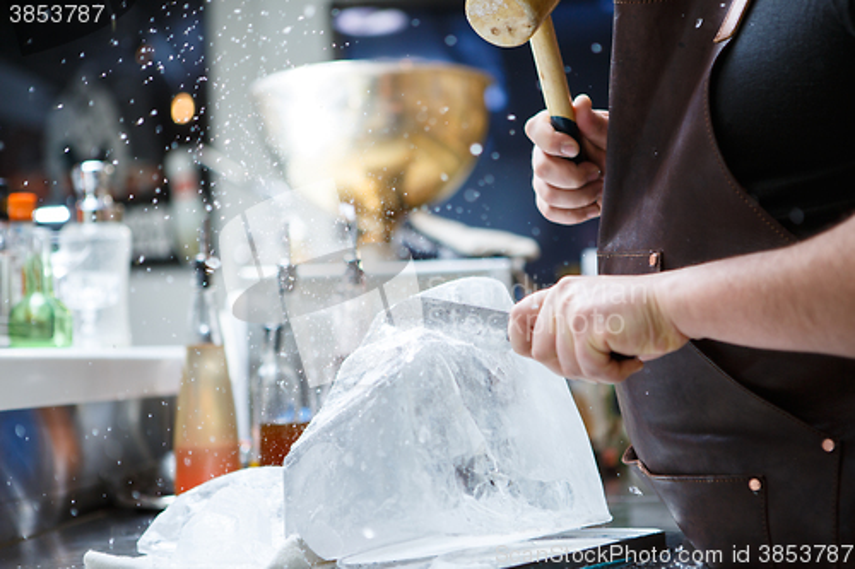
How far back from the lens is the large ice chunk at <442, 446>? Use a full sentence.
From the viewpoint of this photo, the large ice chunk at <442, 446> is 84.4 centimeters away.
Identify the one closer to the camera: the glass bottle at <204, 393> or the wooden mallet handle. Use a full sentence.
Between the wooden mallet handle and the glass bottle at <204, 393>, the nearer to the camera turns out to be the wooden mallet handle.
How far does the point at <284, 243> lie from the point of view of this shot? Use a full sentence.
From where the picture was taken, the point at <284, 243> is about 120.5 centimeters away.
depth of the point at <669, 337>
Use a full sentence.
Seen from the camera, the point at <669, 337> lies at a depth of 74.0 centimeters.
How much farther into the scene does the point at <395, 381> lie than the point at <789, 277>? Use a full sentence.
The difference in camera distance, the point at <395, 381> minus the point at <789, 277>, is 16.1 centimeters.
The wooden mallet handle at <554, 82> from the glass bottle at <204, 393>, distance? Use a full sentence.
The segment joining the wooden mallet handle at <554, 82> and the glass bottle at <204, 393> has a length of 56.4 centimeters.
